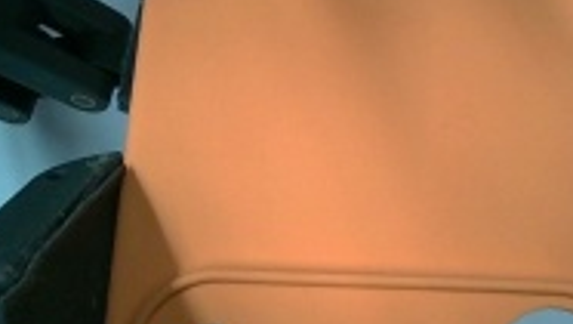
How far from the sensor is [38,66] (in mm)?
119

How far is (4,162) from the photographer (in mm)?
184

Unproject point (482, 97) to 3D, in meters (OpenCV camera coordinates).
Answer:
(0.025, -0.008, 0.084)

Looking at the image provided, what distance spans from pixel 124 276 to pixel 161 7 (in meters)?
0.035

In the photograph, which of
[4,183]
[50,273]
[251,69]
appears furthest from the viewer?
[4,183]

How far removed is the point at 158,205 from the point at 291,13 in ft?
0.099

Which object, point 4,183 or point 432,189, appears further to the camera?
point 4,183

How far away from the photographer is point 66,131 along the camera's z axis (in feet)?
0.605

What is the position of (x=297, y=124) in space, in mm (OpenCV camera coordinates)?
(1, -5, 84)

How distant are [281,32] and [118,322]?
4.2 centimetres

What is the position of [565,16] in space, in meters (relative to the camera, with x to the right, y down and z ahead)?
(0.037, -0.019, 0.086)

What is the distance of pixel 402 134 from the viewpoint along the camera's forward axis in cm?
8.3

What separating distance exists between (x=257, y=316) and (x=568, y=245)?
0.125ft

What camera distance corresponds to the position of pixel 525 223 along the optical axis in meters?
0.080

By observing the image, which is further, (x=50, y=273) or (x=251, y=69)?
(x=251, y=69)

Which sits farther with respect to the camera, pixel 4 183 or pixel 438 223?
pixel 4 183

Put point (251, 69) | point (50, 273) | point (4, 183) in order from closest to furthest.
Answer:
point (50, 273) → point (251, 69) → point (4, 183)

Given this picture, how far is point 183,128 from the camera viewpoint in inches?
3.35

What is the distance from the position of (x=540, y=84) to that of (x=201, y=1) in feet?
0.149

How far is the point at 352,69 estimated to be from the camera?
0.281ft

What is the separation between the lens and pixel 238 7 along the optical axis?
8.9 cm

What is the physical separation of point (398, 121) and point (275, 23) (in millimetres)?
21

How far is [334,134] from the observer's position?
0.084m
